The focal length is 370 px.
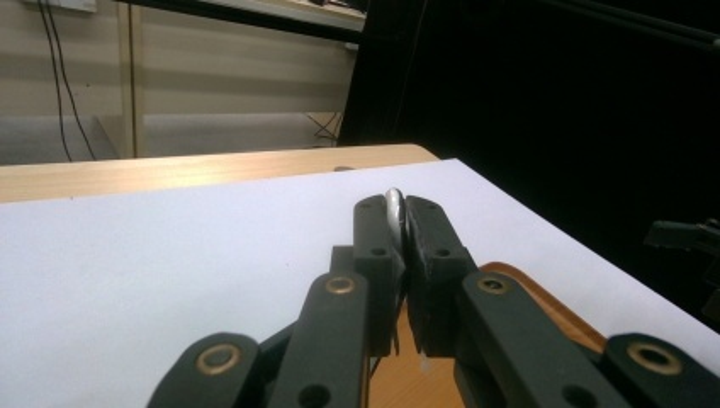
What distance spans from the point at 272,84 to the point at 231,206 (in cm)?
132.8

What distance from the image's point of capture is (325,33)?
1.203m

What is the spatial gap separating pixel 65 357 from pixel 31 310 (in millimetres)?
48

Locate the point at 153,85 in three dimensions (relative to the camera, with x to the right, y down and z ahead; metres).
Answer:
(-0.742, -0.425, 1.314)

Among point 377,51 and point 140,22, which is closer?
point 140,22

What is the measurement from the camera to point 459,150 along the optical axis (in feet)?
4.653

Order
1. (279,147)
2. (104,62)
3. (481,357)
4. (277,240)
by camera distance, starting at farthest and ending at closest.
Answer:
(279,147)
(104,62)
(277,240)
(481,357)

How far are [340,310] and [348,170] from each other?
0.486m

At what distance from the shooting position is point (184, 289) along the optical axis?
29.4 centimetres

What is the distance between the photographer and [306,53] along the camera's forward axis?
1.613 m

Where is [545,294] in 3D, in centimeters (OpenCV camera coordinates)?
(20.8, 10.1, 41.1)

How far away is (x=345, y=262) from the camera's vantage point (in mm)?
85

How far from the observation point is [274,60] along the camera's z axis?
5.055 feet

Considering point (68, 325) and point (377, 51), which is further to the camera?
point (377, 51)

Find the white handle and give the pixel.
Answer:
[393,211]

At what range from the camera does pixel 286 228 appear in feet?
1.294

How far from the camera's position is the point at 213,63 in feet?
4.574

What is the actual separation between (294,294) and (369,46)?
123.3 centimetres
